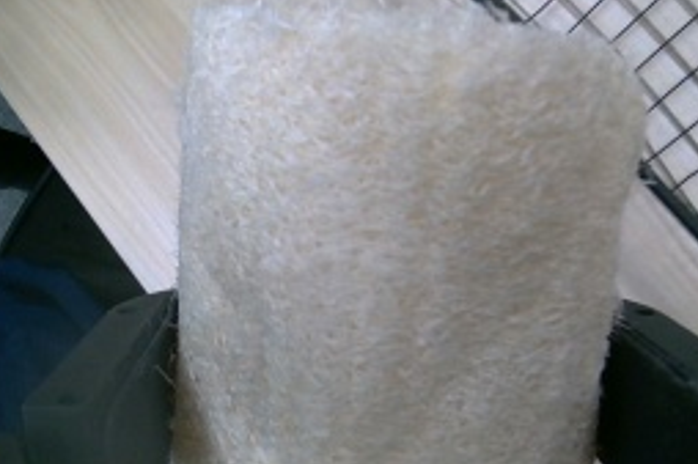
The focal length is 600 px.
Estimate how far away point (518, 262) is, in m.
0.068
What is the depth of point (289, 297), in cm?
6.8
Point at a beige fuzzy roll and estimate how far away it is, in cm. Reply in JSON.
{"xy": [410, 138], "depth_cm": 6.1}
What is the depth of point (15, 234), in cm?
56.5
